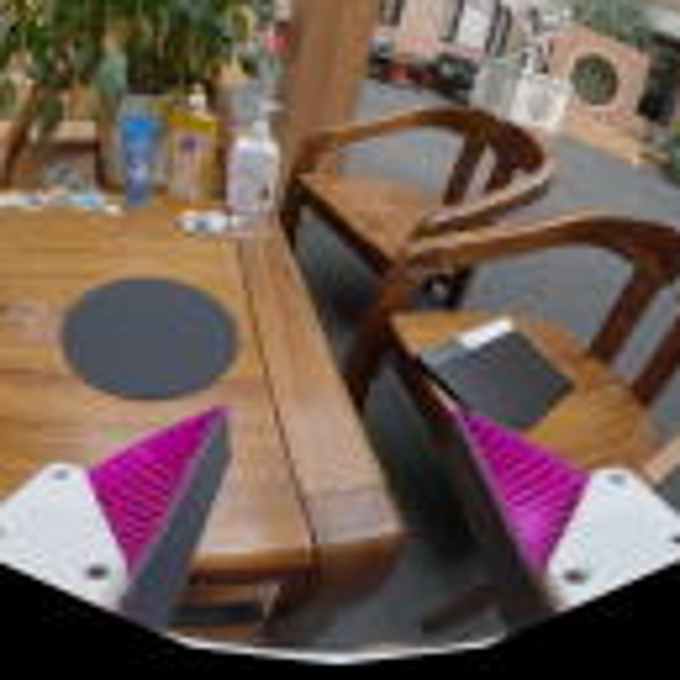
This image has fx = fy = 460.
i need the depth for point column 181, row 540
approx. 10.7 cm
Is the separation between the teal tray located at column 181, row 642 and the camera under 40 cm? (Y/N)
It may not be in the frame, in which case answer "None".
None
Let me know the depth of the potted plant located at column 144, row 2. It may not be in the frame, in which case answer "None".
approx. 84.1 cm
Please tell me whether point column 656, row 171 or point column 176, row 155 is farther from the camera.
point column 656, row 171
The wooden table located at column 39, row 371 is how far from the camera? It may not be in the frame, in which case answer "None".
approx. 41.6 cm
